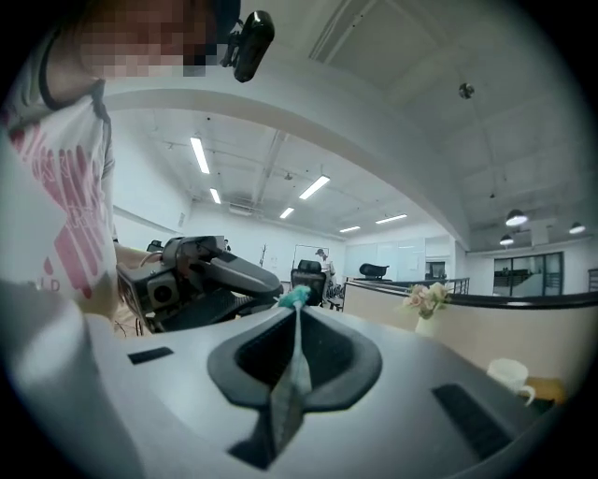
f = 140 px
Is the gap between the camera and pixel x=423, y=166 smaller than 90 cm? no
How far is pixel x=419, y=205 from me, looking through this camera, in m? 1.722 m
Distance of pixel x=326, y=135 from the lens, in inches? 40.4 in
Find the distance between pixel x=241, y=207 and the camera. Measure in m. 4.885 m
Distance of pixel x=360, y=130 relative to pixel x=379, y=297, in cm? 144.7 cm
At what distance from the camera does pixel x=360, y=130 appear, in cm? 111.4 cm
